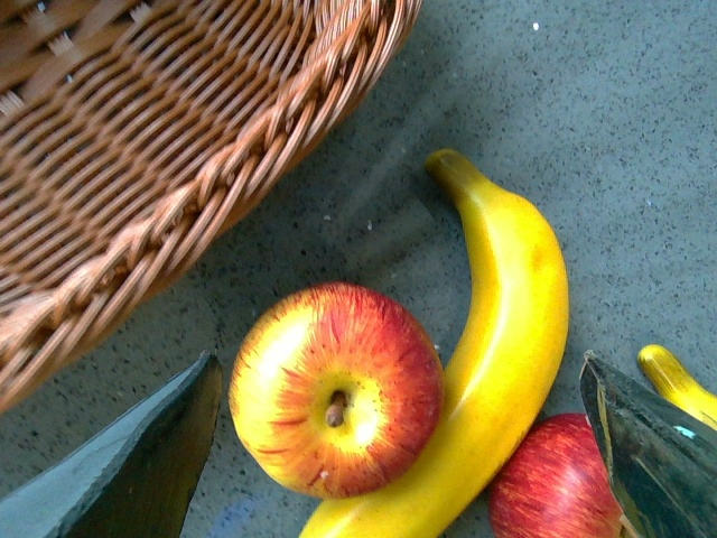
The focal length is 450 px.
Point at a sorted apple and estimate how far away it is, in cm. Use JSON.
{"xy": [337, 386], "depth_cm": 14.2}
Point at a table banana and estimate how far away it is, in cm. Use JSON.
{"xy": [501, 370], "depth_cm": 17.7}
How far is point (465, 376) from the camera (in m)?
0.180
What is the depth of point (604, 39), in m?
0.254
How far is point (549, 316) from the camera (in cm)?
18.4
